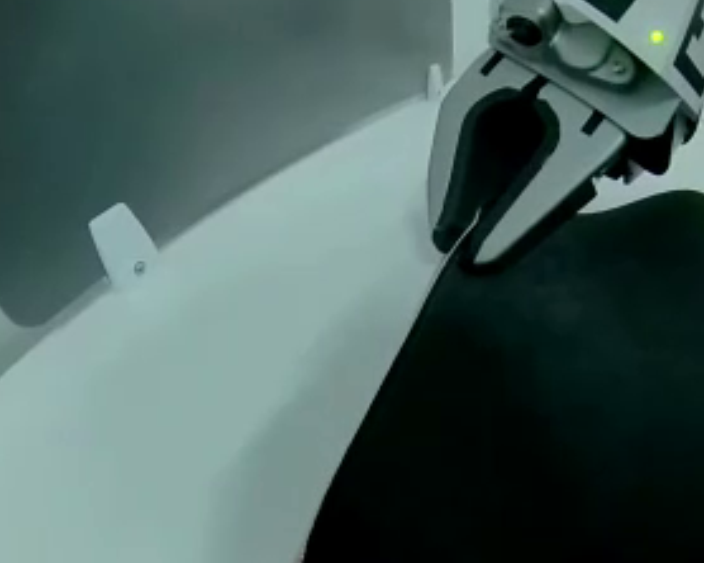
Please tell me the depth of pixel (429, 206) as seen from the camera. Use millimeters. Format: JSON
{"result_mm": 236}
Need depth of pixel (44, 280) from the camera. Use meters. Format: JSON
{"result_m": 0.226}
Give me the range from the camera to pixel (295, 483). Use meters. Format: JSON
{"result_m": 0.137}
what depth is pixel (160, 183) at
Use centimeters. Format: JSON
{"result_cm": 29.9}
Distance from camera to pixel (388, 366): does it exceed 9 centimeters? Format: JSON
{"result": true}
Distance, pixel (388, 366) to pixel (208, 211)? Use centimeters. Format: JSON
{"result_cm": 24.7}
